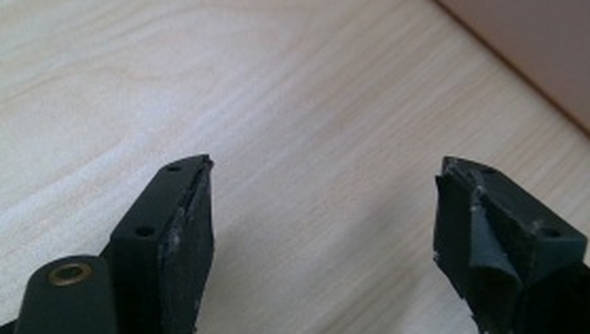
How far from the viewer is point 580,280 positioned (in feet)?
0.23

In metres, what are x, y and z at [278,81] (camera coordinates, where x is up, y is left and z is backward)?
(0.027, 0.006, -0.148)

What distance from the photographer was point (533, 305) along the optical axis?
0.07 metres

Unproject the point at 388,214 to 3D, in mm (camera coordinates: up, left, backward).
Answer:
(-14, -27, -134)

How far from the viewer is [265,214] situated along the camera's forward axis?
0.426 feet

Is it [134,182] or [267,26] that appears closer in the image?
[134,182]

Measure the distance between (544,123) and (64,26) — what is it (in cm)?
16.3

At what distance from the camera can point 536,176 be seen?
0.15m

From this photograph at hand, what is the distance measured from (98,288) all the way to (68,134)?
8.7 cm

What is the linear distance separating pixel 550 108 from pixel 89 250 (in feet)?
0.51

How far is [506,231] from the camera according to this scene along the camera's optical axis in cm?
7.7

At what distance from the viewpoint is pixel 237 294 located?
0.394 ft

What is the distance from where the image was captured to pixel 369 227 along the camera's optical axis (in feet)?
0.43

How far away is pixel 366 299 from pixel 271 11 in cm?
9.9

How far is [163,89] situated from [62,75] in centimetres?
3.1

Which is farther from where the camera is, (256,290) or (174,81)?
(174,81)

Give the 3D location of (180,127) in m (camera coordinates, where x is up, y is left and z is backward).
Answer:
(0.012, 0.034, -0.138)

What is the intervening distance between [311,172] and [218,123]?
1.26 inches

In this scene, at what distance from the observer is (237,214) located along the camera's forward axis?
0.13 meters

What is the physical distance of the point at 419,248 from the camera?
131 millimetres

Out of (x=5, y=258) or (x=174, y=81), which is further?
(x=174, y=81)
